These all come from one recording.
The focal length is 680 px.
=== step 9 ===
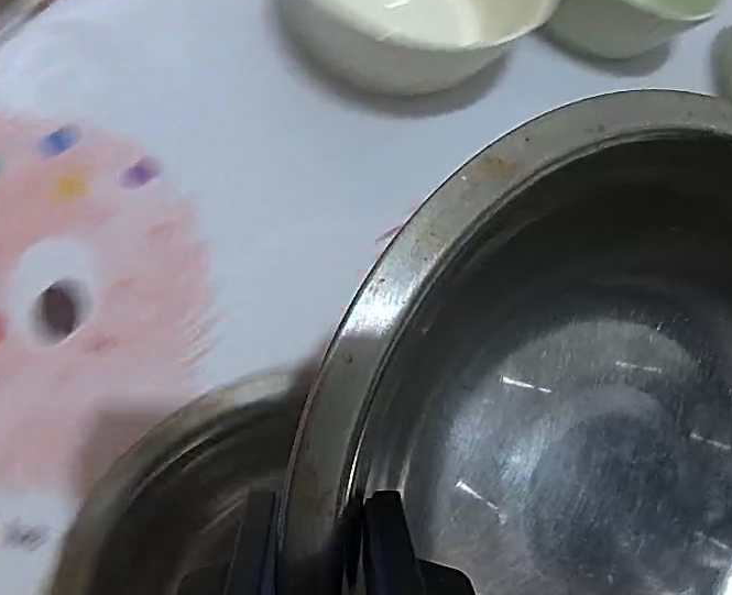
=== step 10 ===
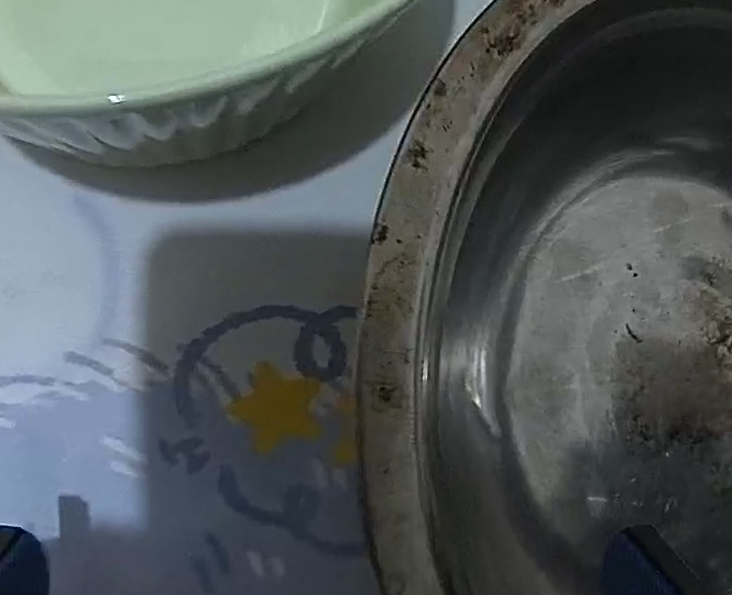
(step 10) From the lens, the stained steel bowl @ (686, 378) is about 15.6 cm away.
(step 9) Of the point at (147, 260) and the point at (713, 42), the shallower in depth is the point at (147, 260).
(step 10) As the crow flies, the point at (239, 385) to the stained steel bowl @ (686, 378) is 10.8 cm.
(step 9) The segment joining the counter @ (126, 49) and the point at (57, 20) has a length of 3.9 cm.
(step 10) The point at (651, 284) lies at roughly 15.7 cm from the camera.
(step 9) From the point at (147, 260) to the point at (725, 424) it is 20.8 cm.
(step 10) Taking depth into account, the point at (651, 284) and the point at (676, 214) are 2.0 cm apart.
